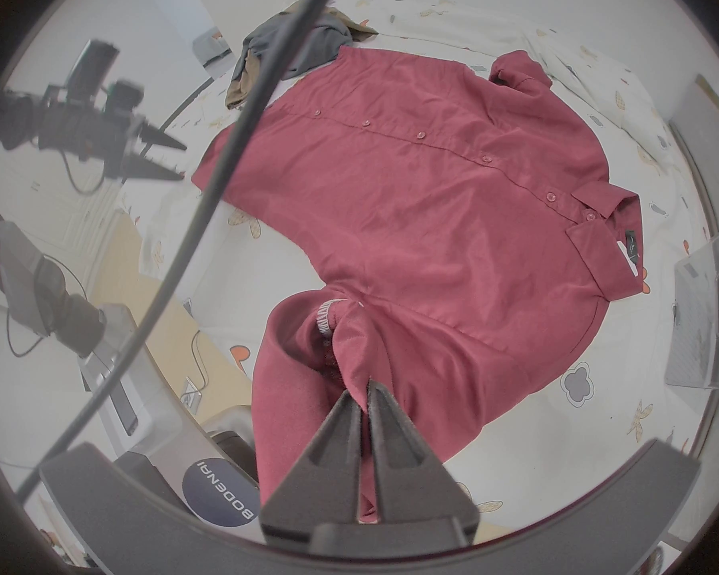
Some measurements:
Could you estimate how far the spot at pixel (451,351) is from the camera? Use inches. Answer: Roughly 6 in
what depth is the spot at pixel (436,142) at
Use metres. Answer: Roughly 0.22 m
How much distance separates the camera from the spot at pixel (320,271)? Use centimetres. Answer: Roughly 21 cm
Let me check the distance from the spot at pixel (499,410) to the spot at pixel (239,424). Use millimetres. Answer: Roughly 454 mm
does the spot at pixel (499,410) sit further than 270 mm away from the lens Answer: No
